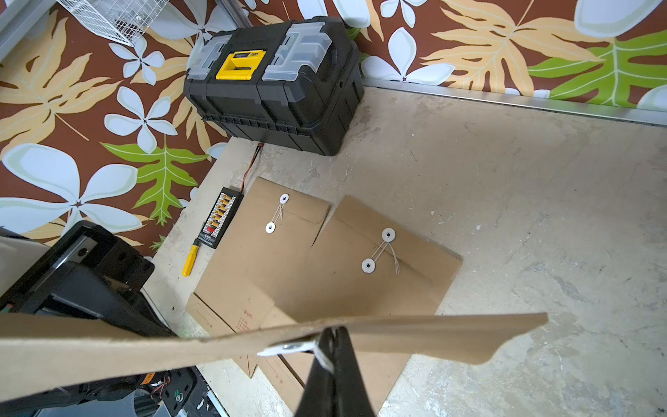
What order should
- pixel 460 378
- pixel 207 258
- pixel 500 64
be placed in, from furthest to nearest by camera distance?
pixel 207 258 → pixel 500 64 → pixel 460 378

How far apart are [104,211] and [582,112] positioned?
1.013m

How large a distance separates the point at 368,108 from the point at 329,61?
151 millimetres

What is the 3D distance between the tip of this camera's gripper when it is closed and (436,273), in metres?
0.326

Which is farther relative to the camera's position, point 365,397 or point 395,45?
point 395,45

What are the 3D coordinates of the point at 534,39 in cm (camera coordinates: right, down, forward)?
(31.8, -24.6, 36.6)

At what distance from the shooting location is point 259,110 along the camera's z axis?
18.84 inches

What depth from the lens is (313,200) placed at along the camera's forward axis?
1.692ft

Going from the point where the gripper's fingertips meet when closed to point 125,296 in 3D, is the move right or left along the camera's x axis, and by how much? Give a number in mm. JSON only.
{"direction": "left", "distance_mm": 168}

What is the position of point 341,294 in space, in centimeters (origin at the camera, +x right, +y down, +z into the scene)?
(1.7, 14.6, 42.2)

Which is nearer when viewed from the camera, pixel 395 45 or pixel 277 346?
pixel 277 346

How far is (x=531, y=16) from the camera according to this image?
344 millimetres

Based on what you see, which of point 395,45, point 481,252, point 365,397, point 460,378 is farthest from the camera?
point 395,45

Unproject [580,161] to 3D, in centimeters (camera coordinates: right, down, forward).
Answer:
(37.8, -6.6, 35.5)

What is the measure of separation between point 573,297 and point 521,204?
13.0 centimetres

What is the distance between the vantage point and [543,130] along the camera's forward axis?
15.37 inches

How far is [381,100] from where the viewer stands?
0.546 m

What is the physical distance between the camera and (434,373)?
330 mm

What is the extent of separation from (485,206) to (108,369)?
1.474ft

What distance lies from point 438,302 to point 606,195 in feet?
0.895

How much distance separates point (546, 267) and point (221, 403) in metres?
0.580

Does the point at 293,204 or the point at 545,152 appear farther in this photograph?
the point at 293,204

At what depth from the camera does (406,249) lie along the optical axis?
1.322 ft

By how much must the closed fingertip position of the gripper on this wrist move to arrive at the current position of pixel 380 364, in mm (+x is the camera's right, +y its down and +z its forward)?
(74, 174, 264)

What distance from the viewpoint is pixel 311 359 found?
402 mm

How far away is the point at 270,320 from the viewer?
454 millimetres

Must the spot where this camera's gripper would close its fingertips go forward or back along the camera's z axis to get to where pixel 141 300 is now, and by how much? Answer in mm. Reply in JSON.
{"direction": "forward", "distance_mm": 108}
